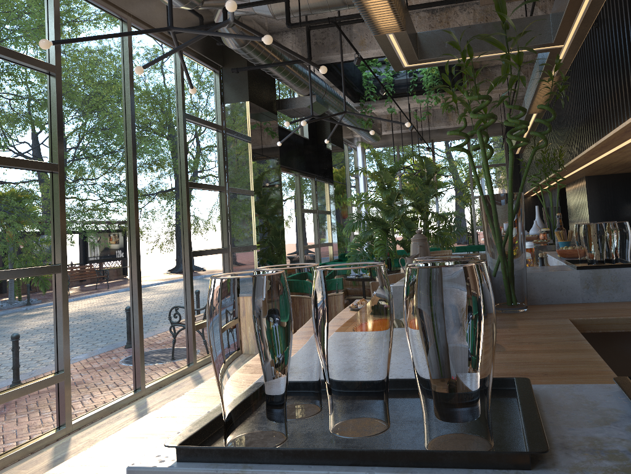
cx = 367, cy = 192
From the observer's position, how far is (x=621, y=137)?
4.21 m

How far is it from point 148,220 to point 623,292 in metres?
4.69

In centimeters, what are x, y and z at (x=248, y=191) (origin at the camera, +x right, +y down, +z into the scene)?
(-158, -3, 727)

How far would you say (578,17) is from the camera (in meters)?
2.39

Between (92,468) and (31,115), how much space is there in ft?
13.4

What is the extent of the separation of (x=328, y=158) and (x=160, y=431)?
1014 cm

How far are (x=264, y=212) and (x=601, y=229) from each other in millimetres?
5576

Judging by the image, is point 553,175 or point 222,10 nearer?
point 222,10

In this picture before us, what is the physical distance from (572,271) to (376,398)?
2.09 meters

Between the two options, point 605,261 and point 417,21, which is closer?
point 605,261

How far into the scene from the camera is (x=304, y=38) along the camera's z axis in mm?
7995

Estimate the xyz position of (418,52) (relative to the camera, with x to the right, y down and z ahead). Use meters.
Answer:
(0.27, -0.73, 2.86)

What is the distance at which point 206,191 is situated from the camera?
690 cm

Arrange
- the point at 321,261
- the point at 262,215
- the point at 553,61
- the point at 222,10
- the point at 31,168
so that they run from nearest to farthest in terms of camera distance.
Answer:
the point at 553,61 → the point at 31,168 → the point at 222,10 → the point at 262,215 → the point at 321,261

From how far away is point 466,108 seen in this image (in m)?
2.66

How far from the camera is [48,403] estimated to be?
4.24 m

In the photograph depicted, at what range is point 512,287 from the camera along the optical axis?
2.36 meters

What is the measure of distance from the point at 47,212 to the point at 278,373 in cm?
446

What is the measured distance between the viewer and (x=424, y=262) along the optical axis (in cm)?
67

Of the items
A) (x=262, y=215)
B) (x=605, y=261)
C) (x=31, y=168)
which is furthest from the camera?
(x=262, y=215)

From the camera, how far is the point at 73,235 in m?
4.62

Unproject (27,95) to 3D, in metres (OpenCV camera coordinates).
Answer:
(-2.65, -0.76, 4.27)

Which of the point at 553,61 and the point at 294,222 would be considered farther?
the point at 294,222
